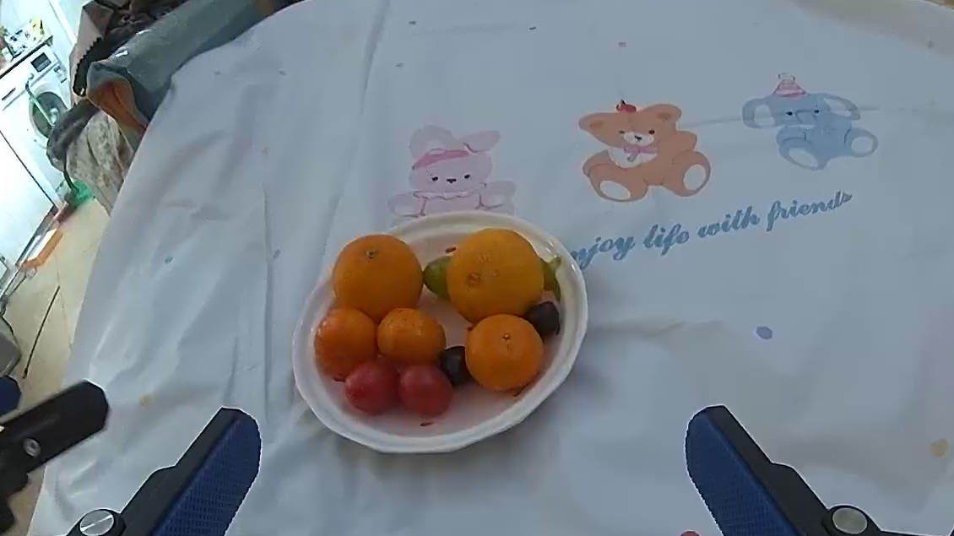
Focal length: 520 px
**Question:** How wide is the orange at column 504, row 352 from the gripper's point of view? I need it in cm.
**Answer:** About 4.4 cm, judging by the image.

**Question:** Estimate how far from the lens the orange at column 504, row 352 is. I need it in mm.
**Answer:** Maybe 288 mm.

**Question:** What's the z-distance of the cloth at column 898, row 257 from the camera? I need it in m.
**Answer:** About 0.265 m.

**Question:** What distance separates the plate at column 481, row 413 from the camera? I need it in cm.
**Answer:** Looks like 29.5 cm.

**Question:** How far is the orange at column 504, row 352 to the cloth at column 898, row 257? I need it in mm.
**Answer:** 277 mm

